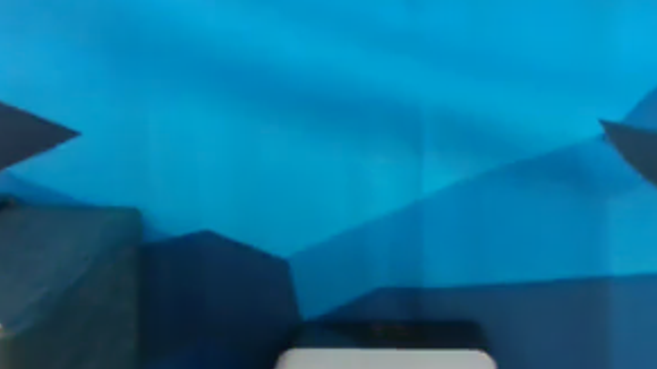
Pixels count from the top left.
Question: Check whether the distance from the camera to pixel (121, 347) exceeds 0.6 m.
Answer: No.

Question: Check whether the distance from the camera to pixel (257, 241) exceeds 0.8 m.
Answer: No.

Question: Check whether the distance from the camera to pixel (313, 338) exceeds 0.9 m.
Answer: No.

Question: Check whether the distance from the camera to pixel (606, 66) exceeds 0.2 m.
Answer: Yes.

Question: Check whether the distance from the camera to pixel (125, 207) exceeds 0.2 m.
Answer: Yes.

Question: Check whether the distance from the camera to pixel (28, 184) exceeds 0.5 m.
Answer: No.

